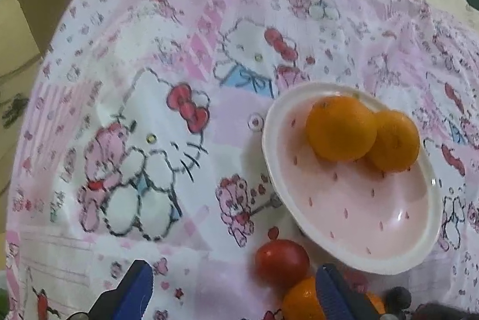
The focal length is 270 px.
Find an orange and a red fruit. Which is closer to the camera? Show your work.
Orange: pixel (341, 127), depth ≈ 19.9 cm
Red fruit: pixel (281, 261), depth ≈ 17.6 cm
Comparison: 17.6 < 19.9
Closer to the camera: red fruit
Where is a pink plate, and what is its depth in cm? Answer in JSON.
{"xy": [378, 221], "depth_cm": 22.4}
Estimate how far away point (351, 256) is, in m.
0.182
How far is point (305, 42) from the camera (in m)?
0.289
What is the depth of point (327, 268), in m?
0.105
